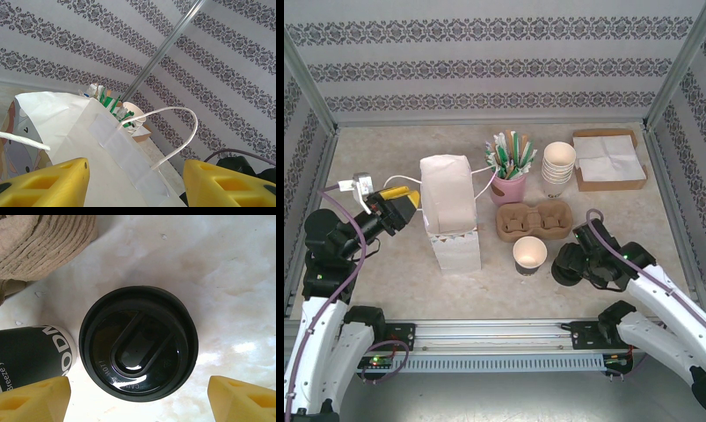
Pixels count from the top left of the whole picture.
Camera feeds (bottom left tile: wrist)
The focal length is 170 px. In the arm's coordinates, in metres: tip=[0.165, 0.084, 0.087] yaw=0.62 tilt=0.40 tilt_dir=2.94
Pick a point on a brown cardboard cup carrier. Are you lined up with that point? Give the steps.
Brown cardboard cup carrier: pixel (43, 240)
Where the gripper would land: (147, 368)
Gap right in the image ≈ -0.058 m
Gap up in the image ≈ 0.081 m
Image right, in the arm's axes = (cos(yaw), sin(yaw)) = (cos(0.62), sin(0.62)) = (0.814, 0.581)
Image up, in the arm's axes = (-sin(yaw), cos(yaw)) = (-0.581, 0.814)
Move = gap right * image right + gap up * image up = -0.058 * (0.814, 0.581) + 0.081 * (-0.581, 0.814) = (-0.094, 0.032) m
Goal = tip + move = (0.165, 0.084) + (-0.094, 0.032) = (0.071, 0.116) m
Distance to move = sqrt((-0.094)^2 + 0.032^2) = 0.099 m
Lined up (within 0.02 m)? 0.099 >= 0.02, so no
